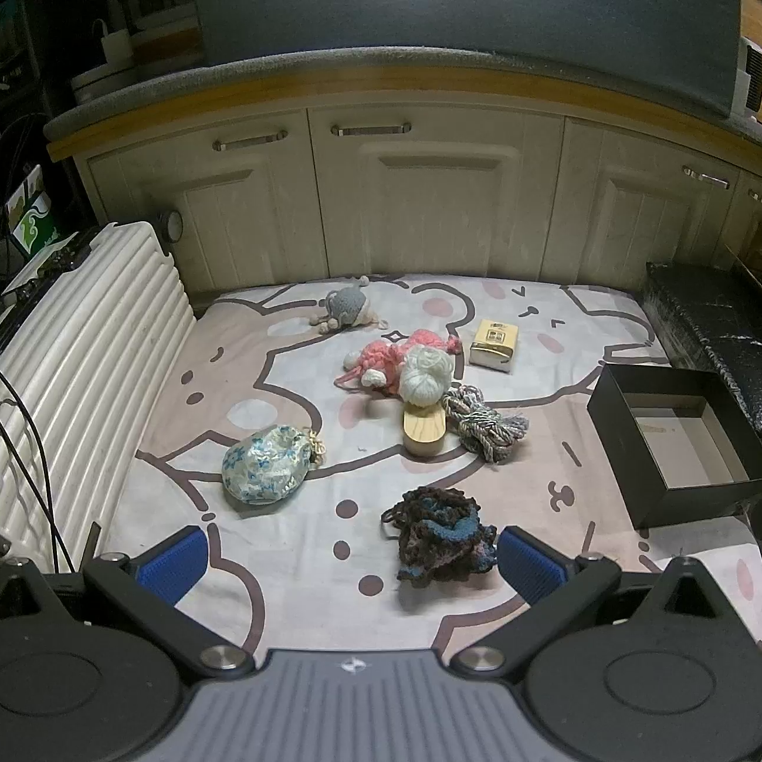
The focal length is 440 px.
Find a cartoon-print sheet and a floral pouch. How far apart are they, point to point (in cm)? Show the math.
Cartoon-print sheet: at (294, 563), depth ≈ 39.1 cm
Floral pouch: at (268, 464), depth ≈ 42.6 cm
Offset in the image plane ≈ 9.4 cm
Depth offset = 42.6 - 39.1 = 3.5 cm
Total distance = √(offset in the image plane² + depth offset²) = √(9.4² + 3.5²) = 10.0 cm
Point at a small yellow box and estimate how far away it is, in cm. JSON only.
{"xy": [494, 344], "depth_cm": 51.8}
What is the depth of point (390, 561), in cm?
38.3
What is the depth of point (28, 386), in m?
0.341
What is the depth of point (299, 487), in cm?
44.5
